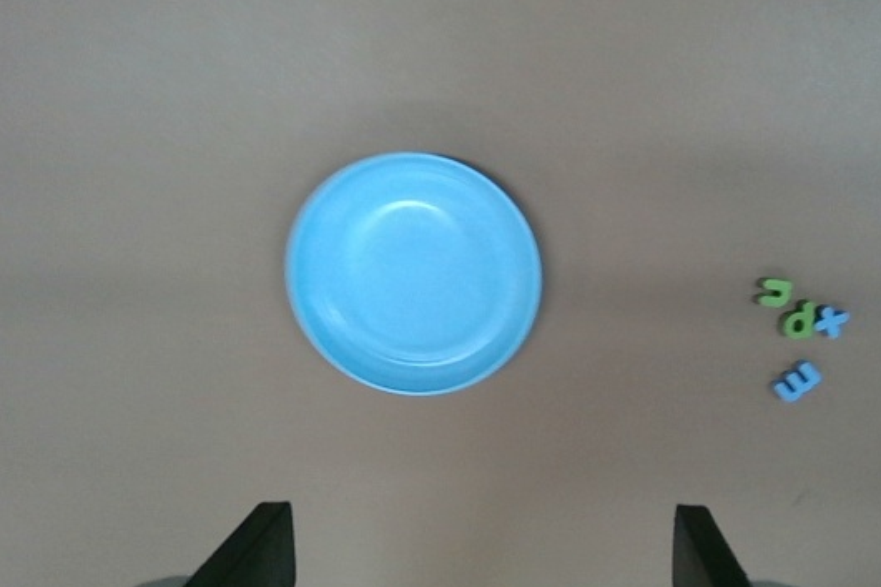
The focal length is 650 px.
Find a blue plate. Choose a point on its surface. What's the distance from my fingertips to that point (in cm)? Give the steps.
Where the fingertips would meet: pixel (483, 541), depth ≈ 16.4 cm
Blue plate: pixel (414, 271), depth ≈ 53.4 cm
Ahead = object depth - fingertip depth = 53.4 - 16.4 = 37.0 cm
Right of the fingertips ≈ -8.0 cm
Down from the fingertips ≈ -8.4 cm
Distance = sqrt(ahead^2 + right^2 + down^2) = sqrt(37.0^2 + (-8.0)^2 + (-8.4)^2) = 38.8 cm
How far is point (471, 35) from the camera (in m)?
0.488
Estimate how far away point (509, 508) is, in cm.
60.4
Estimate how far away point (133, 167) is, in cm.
50.8
